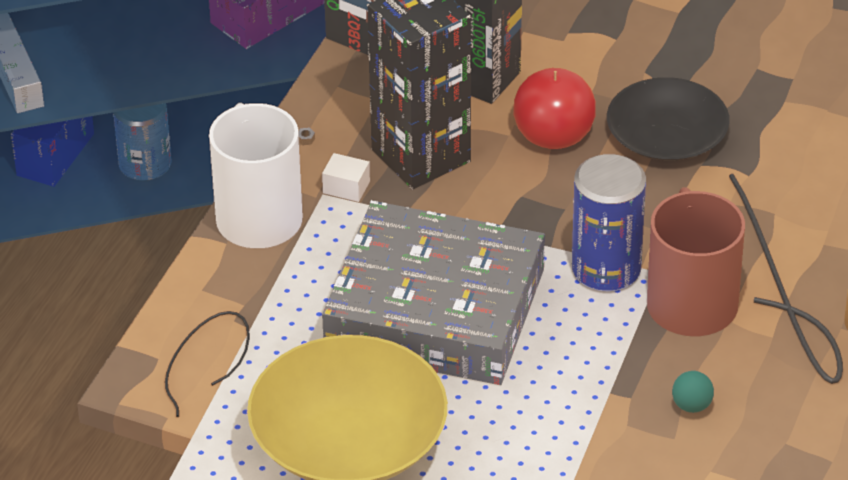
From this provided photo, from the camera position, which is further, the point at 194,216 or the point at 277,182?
the point at 194,216

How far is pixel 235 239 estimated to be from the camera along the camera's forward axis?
3.034 meters

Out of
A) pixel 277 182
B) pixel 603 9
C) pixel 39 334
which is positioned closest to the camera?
pixel 277 182

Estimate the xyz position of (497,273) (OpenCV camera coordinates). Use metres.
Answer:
(0.068, 0.031, 2.936)

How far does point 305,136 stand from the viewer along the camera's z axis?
314.8 centimetres

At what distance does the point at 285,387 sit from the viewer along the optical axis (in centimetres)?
286.7

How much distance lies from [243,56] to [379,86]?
4.224 feet

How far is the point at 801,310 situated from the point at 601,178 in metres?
0.228

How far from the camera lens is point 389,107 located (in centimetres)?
305.5

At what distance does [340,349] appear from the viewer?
288.4 centimetres

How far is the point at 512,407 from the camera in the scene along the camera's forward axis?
2881 millimetres

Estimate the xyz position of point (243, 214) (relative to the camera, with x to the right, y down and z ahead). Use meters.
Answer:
(-0.171, -0.024, 3.005)

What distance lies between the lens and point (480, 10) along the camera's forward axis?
10.177 ft

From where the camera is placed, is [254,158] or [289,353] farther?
[254,158]

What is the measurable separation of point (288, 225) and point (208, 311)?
123mm

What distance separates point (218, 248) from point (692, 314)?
462mm

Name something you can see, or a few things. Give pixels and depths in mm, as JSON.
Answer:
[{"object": "nut", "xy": [306, 133], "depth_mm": 3145}, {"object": "can", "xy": [608, 222], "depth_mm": 2919}]

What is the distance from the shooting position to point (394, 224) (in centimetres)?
298.4
